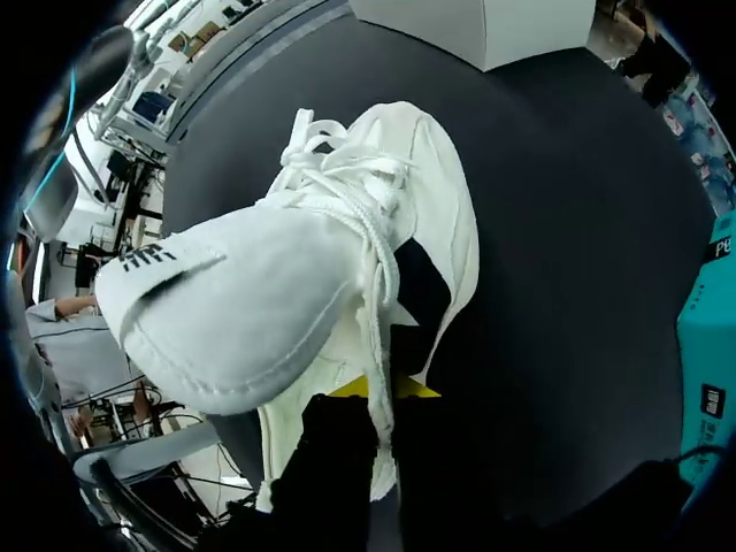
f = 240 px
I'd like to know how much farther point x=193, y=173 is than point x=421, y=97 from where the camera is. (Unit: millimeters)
142 mm.
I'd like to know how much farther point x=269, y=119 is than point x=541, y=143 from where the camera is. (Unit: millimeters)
117 mm.
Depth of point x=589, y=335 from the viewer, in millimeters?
165 mm.
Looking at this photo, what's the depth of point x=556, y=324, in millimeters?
177 mm.
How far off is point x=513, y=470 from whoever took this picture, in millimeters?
170 mm.
